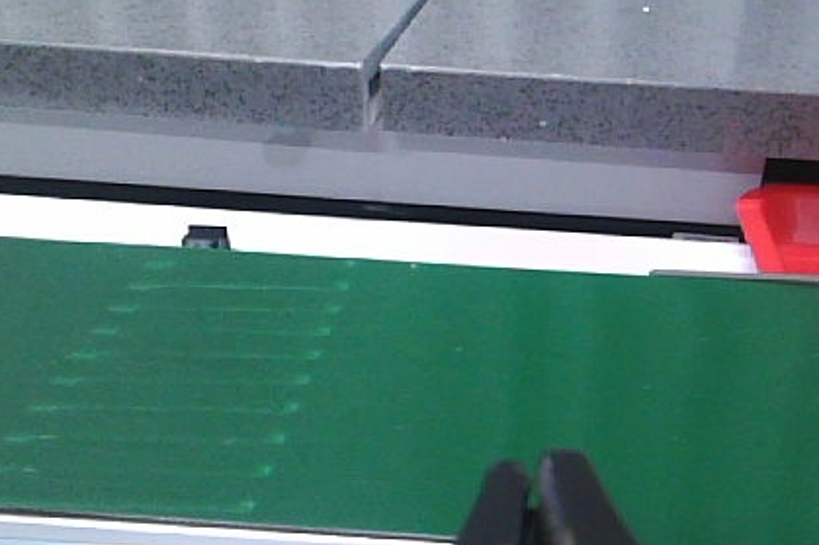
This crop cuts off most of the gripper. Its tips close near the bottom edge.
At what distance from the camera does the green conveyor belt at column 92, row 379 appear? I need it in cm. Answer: Roughly 30.7 cm from the viewpoint.
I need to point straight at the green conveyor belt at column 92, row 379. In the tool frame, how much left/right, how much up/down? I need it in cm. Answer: Move the gripper 14.2 cm to the left and 6.9 cm down.
